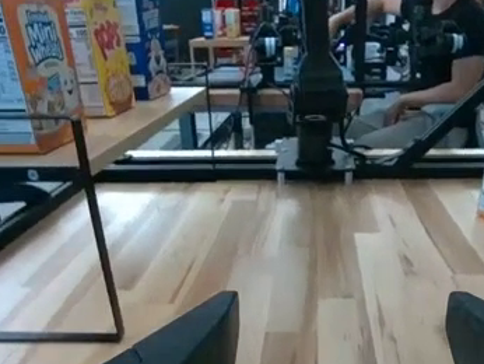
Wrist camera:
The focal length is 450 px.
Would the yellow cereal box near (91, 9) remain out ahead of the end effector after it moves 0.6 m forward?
no
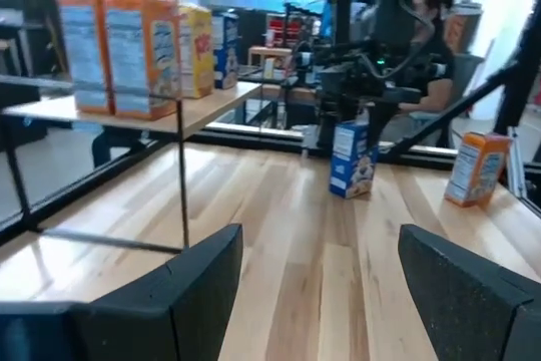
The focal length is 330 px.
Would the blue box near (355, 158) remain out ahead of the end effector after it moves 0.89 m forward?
no
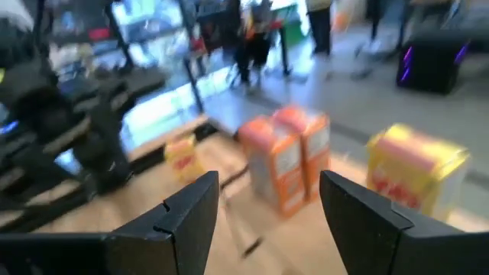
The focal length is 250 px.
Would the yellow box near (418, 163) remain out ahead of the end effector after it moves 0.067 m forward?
yes
